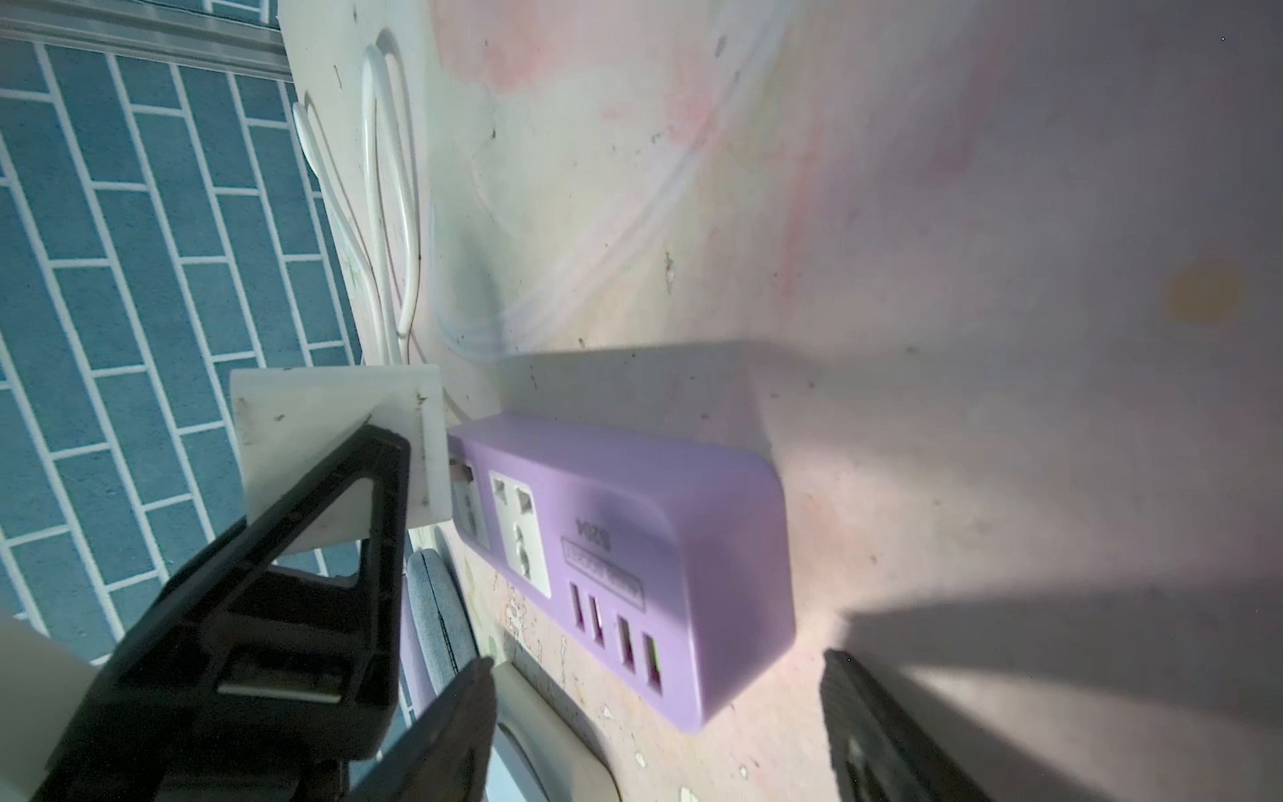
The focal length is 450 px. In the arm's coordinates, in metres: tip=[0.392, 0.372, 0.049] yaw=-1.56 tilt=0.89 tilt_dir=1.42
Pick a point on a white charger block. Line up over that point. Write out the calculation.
White charger block: pixel (296, 408)
Spot straight below the gripper: (650, 672)
Error right in the image ≈ -0.094 m
Error up in the image ≈ 0.041 m
Image right, in the arm's axes = (cos(yaw), sin(yaw)) = (cos(-1.56), sin(-1.56)) = (0.011, -1.000)
Image up, in the arm's axes = (-sin(yaw), cos(yaw)) = (1.000, 0.011)
Move = error right * image right + error up * image up = -0.094 * (0.011, -1.000) + 0.041 * (1.000, 0.011) = (0.040, 0.094) m
Target = tip + move = (0.392, 0.372) + (0.040, 0.094) = (0.432, 0.466) m
Length of the move = sqrt(0.040^2 + 0.094^2) = 0.102 m
Lined up before moving (within 0.02 m)? 0.102 >= 0.02, so no
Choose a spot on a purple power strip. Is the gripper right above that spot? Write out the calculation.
Purple power strip: pixel (630, 527)
Spot straight below the gripper: (650, 672)
Error right in the image ≈ -0.007 m
Error up in the image ≈ 0.030 m
Image right, in the arm's axes = (cos(yaw), sin(yaw)) = (cos(-1.56), sin(-1.56)) = (0.011, -1.000)
Image up, in the arm's axes = (-sin(yaw), cos(yaw)) = (1.000, 0.011)
Move = error right * image right + error up * image up = -0.007 * (0.011, -1.000) + 0.030 * (1.000, 0.011) = (0.030, 0.007) m
Target = tip + move = (0.392, 0.372) + (0.030, 0.007) = (0.422, 0.379) m
Length of the move = sqrt(0.030^2 + 0.007^2) = 0.031 m
Lined up (within 0.02 m)? 0.031 >= 0.02, so no
